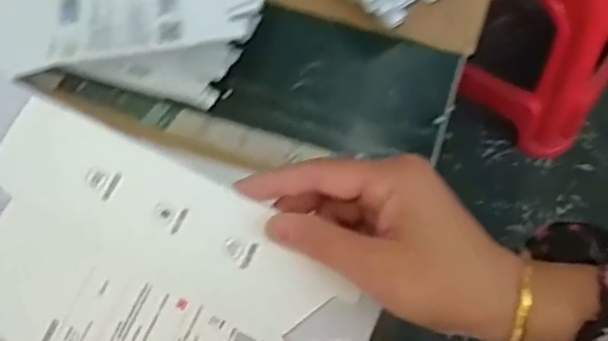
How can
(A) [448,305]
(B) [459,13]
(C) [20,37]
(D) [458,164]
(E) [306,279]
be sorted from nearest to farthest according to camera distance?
(A) [448,305]
(E) [306,279]
(C) [20,37]
(B) [459,13]
(D) [458,164]

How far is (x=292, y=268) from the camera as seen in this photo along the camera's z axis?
0.350m

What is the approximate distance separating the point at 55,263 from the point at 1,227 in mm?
36

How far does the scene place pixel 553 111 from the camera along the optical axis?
4.002 ft

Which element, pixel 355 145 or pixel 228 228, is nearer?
pixel 228 228

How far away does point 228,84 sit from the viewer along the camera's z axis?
52.8 cm

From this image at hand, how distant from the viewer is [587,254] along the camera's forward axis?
0.335m

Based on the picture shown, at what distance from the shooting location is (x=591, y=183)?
1.269 meters

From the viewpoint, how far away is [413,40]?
53.5 centimetres

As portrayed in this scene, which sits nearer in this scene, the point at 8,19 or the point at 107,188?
the point at 107,188

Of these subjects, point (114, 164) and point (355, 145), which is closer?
point (114, 164)

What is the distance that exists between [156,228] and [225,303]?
55 mm

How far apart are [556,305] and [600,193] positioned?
106.1 centimetres

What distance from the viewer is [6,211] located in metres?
0.355

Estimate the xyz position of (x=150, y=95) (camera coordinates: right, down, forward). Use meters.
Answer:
(-0.125, -0.062, 0.521)

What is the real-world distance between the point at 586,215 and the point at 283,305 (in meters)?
1.071

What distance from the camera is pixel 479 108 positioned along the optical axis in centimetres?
128.4

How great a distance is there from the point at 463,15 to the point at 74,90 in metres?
0.340

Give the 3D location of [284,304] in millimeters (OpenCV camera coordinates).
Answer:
(-10, 70, 348)

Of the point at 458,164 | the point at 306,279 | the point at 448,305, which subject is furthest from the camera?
the point at 458,164

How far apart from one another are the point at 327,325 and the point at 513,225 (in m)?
0.941

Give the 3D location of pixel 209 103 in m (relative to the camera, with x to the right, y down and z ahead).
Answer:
(-0.076, -0.055, 0.514)

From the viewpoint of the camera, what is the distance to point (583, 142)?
1299 mm
